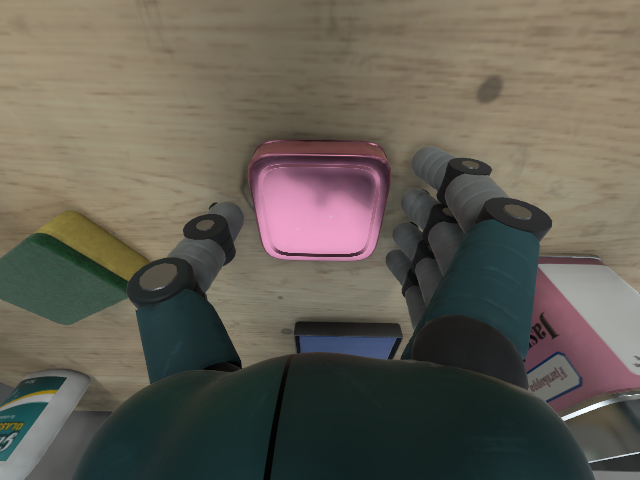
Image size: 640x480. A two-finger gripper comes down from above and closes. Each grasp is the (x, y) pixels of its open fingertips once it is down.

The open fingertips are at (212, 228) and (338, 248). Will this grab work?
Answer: No

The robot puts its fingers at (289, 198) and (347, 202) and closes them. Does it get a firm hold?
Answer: No

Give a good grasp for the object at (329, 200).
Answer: [[247, 202], [390, 204]]

